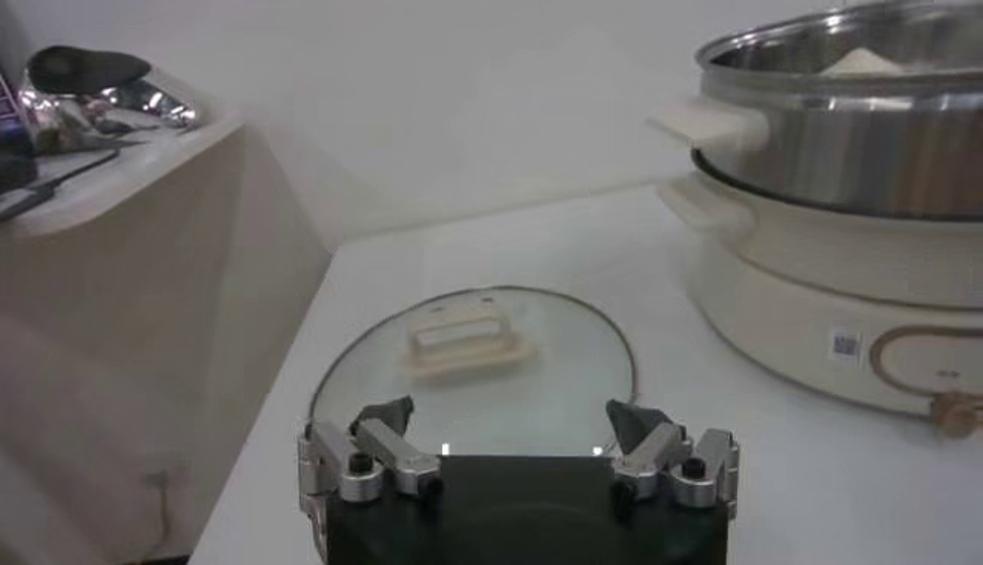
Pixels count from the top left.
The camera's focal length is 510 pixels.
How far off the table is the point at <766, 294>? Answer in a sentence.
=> It's 0.074 metres up.
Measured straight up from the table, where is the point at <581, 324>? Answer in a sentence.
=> Its height is 0.000 metres.
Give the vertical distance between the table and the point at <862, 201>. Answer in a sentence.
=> Its height is 0.158 metres.
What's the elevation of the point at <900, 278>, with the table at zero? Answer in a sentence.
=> It's 0.112 metres up.
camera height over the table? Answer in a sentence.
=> It's 0.300 metres up.
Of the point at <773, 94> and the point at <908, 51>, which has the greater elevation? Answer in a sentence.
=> It's the point at <773, 94>.
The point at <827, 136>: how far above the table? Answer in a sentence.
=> It's 0.192 metres up.
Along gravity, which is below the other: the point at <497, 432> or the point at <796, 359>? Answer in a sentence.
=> The point at <497, 432> is lower.
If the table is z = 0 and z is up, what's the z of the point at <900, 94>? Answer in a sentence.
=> Its height is 0.215 metres.
